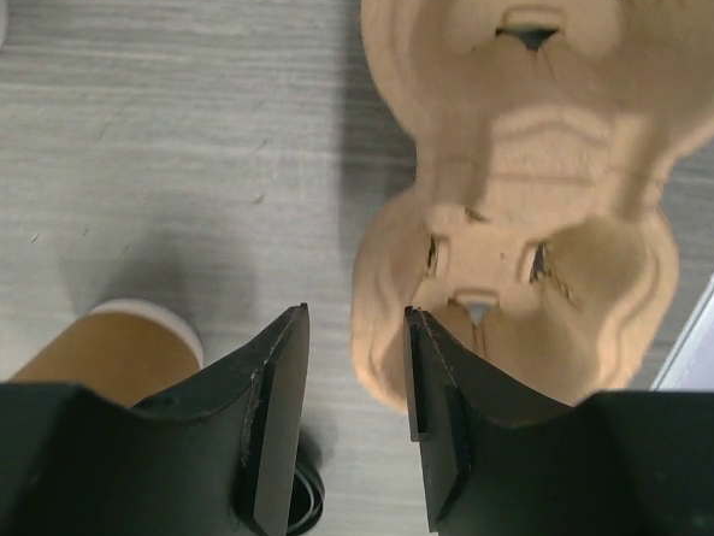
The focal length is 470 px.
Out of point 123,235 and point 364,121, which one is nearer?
point 364,121

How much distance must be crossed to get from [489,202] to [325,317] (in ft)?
0.367

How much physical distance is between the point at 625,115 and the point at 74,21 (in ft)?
0.585

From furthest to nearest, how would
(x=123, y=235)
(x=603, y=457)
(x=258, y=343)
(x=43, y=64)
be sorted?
(x=123, y=235)
(x=43, y=64)
(x=258, y=343)
(x=603, y=457)

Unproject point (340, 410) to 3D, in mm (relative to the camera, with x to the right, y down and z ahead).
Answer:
(-9, 78, 258)

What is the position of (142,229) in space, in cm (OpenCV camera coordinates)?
(-9.2, -1.7, 20.3)

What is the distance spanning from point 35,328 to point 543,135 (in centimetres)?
24.8

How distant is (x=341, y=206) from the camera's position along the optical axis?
192mm

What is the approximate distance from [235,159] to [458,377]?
0.432 feet

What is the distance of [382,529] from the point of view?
322 mm

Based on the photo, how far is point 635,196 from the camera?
0.134 metres

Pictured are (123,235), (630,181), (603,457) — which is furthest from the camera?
(123,235)

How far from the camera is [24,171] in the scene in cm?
19.1

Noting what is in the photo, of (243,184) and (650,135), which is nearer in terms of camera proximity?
(650,135)

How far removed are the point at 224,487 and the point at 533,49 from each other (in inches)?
5.91

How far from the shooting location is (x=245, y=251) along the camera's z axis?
0.677 feet

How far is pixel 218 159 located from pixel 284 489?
0.126m

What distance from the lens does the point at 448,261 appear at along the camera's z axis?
189mm

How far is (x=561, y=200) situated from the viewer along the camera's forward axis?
0.134 m

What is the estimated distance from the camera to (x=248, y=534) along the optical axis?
0.271 ft

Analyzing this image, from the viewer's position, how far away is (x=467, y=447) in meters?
0.068

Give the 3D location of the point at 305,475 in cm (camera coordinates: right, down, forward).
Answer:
(-2.8, 11.3, 25.9)

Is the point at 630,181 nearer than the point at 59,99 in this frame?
Yes
